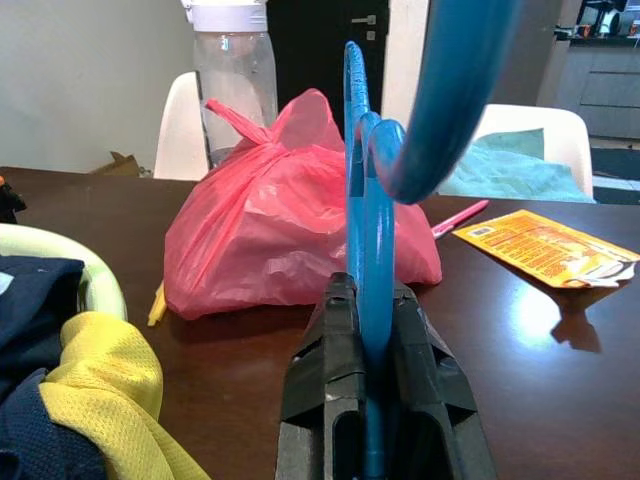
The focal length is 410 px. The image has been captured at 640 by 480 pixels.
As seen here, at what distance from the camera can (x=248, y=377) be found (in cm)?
24.9

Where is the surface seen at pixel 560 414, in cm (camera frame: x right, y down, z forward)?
(13.6, 10.2, 22.9)

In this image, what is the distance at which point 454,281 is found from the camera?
1.111 feet

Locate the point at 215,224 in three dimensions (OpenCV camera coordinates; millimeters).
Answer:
(-74, -7, 287)

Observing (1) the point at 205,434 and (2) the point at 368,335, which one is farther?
(1) the point at 205,434

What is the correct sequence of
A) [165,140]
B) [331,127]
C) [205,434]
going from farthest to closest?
1. [165,140]
2. [331,127]
3. [205,434]

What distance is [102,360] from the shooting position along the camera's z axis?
5.27 inches

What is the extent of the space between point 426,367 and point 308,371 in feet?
0.066

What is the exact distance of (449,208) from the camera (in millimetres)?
472

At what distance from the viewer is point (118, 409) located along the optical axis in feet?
0.391

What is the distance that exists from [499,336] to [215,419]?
0.195 meters

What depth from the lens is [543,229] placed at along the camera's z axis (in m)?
0.407

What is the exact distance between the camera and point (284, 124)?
31.7cm

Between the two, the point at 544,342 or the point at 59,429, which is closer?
the point at 59,429

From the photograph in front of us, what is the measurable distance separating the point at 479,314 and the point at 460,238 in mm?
119

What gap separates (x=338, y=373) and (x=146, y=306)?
0.930 feet

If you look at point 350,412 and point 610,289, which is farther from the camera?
point 610,289

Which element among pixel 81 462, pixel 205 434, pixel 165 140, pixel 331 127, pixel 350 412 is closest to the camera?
pixel 350 412

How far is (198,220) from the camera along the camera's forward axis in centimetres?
30.4

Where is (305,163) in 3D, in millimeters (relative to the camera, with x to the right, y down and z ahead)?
(-10, -51, 292)

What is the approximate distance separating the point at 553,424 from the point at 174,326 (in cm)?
24.6

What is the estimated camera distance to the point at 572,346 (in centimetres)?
27.3
